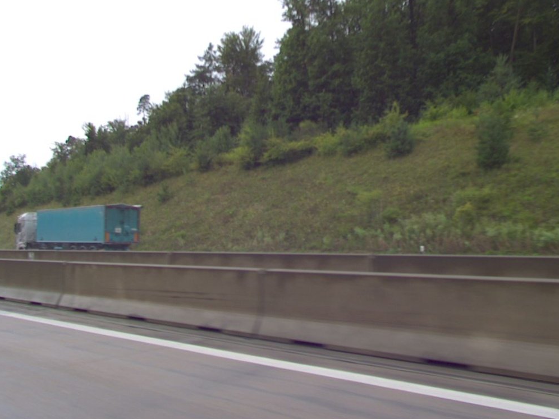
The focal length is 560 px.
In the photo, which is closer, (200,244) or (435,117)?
(200,244)

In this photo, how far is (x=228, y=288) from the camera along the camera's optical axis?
892cm

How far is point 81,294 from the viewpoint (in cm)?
1176

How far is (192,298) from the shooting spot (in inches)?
373

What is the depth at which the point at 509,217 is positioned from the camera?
30381mm

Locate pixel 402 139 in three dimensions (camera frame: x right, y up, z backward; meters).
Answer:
(9.02, 4.96, -42.05)

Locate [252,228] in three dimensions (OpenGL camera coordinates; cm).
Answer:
(-214, -138, -4303)

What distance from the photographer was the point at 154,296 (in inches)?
399

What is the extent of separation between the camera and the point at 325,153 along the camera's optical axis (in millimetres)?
48634

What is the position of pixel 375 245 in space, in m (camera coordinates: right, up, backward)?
(5.66, -2.08, -33.35)

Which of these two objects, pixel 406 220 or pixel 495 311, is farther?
pixel 406 220

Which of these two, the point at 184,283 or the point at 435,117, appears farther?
the point at 435,117

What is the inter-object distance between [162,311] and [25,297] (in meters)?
5.41

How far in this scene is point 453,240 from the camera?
3037 centimetres

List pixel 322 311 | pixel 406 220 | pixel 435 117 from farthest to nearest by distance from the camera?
pixel 435 117 > pixel 406 220 > pixel 322 311

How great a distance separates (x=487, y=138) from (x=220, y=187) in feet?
87.0

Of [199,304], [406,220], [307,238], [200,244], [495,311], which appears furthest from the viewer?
[200,244]

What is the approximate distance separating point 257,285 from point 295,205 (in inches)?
1364

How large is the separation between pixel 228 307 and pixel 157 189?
56.6 m

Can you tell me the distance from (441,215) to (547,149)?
795cm

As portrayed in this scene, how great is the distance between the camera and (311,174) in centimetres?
4683

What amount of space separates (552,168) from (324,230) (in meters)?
13.9

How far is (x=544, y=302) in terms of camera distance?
19.4ft
